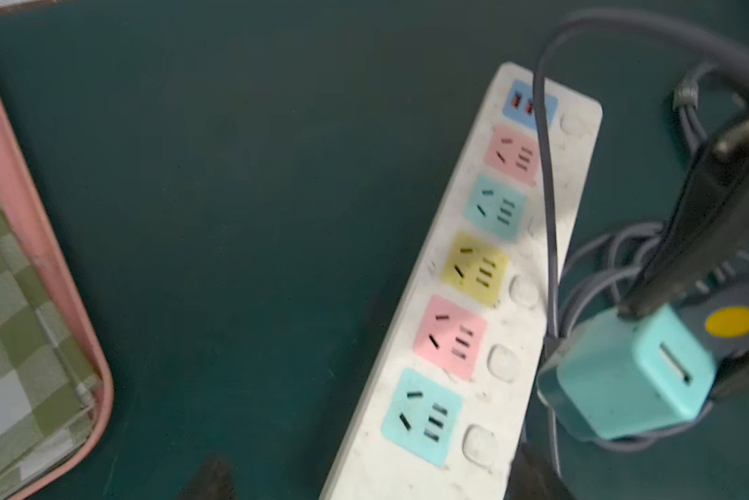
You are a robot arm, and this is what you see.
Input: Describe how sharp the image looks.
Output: Slightly blurry.
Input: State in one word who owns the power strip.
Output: Unknown
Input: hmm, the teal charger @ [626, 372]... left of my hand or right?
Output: Right.
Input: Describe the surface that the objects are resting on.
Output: The objects are on a plain, dark green surface.
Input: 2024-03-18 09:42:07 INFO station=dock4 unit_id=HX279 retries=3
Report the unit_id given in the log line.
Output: The unit_id in the log line is HX279.
